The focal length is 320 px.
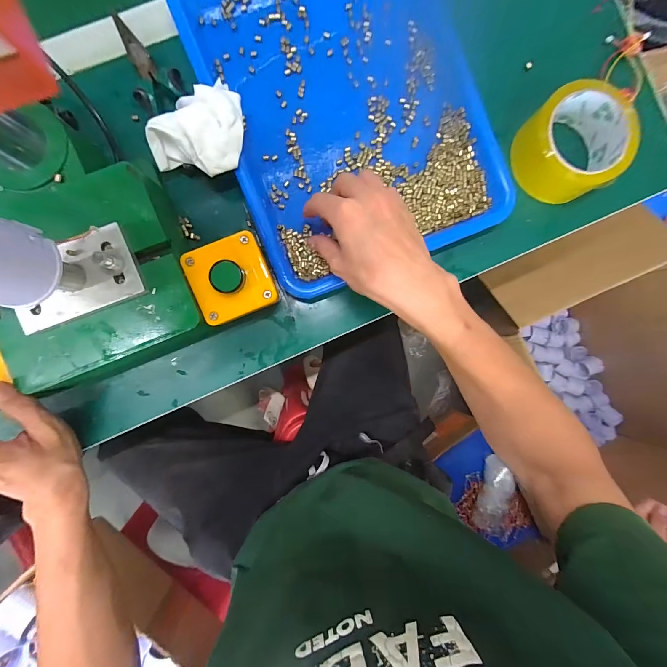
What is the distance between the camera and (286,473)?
0.517 meters

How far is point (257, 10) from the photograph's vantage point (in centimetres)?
32.8

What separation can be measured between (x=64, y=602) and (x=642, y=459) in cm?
134.0

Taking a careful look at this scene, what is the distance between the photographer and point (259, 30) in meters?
0.330

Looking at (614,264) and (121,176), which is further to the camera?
(614,264)

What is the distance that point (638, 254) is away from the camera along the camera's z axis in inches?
28.22

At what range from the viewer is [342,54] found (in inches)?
13.22

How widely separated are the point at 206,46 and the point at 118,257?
24.1cm

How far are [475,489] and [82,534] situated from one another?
2.871 ft

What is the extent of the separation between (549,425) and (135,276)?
36.5 cm

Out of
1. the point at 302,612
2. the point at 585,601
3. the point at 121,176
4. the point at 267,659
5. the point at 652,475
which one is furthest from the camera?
the point at 652,475

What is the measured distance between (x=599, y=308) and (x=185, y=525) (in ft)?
3.908

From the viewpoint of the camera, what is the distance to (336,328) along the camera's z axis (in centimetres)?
34.7

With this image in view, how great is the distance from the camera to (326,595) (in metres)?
0.273

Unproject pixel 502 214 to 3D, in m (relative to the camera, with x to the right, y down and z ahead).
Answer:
(0.173, -0.123, 0.332)

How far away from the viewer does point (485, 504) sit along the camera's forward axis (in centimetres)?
85.4

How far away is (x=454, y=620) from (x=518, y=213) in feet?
1.221

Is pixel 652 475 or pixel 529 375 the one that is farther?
pixel 652 475

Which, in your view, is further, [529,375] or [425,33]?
[425,33]

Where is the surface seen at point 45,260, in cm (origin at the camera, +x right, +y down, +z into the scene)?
(-18.3, -4.6, 20.5)

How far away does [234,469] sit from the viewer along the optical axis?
1.745ft

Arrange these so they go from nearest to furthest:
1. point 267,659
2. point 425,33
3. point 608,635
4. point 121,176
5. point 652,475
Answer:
point 608,635, point 267,659, point 121,176, point 425,33, point 652,475

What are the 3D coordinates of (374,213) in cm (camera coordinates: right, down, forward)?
(3.2, -9.3, 25.0)
